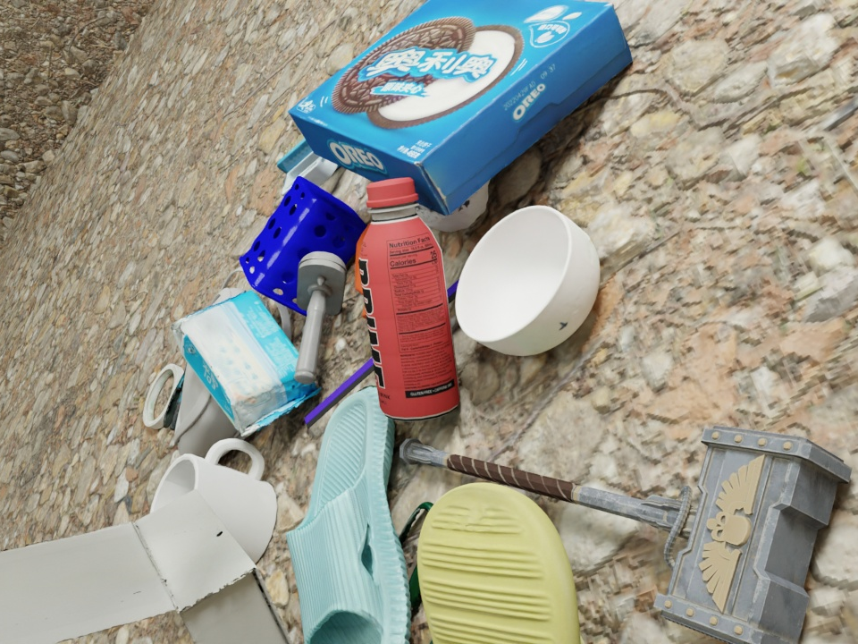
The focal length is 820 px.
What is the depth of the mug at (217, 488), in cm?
79.3
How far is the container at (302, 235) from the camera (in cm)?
87.1
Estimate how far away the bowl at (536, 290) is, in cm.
57.6
